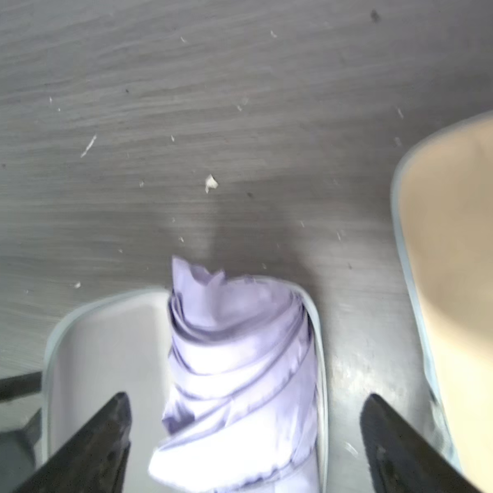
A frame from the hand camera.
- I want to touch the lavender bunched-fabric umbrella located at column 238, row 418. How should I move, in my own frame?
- left 9 millimetres, then down 35 millimetres, then forward 19 millimetres
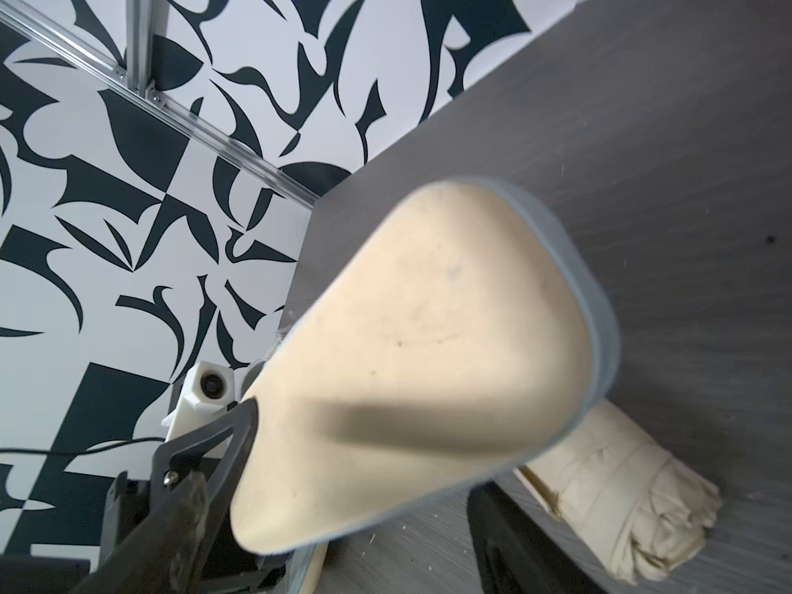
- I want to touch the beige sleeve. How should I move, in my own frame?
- right 121 millimetres, then down 47 millimetres, then forward 27 millimetres
